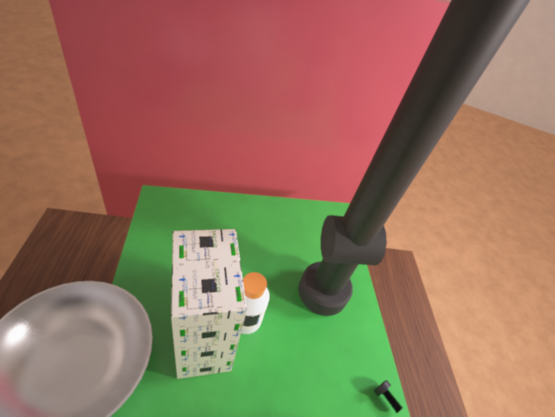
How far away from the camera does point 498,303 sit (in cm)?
144.9

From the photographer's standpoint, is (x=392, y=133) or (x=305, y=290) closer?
(x=392, y=133)

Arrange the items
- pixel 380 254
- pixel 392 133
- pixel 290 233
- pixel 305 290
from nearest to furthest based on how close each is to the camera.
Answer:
pixel 392 133 < pixel 380 254 < pixel 305 290 < pixel 290 233

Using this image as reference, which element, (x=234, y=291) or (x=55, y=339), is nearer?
(x=234, y=291)

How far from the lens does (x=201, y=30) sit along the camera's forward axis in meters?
0.531

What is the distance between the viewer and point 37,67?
2.026 meters

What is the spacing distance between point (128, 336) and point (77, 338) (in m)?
0.063

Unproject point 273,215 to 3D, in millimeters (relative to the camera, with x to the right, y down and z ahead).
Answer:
(-7, 12, 630)

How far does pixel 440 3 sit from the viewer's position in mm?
502

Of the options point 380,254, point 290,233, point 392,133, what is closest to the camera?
point 392,133

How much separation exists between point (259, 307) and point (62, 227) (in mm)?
348

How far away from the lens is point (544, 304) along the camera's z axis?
1494 millimetres

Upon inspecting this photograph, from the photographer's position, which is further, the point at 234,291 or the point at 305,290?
the point at 305,290

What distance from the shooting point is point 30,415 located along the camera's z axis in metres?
0.354

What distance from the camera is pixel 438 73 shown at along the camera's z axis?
0.837 feet

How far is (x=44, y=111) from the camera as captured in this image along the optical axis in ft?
5.778

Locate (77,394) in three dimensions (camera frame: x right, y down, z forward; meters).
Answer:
(-0.227, 0.211, 0.381)

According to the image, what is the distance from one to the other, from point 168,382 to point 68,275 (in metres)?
0.214

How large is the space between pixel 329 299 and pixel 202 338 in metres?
0.215

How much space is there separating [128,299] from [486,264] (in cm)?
166.9

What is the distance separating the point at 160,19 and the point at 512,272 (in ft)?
5.849

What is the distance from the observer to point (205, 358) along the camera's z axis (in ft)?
1.250

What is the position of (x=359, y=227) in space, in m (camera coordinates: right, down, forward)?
(0.094, 0.022, 0.384)
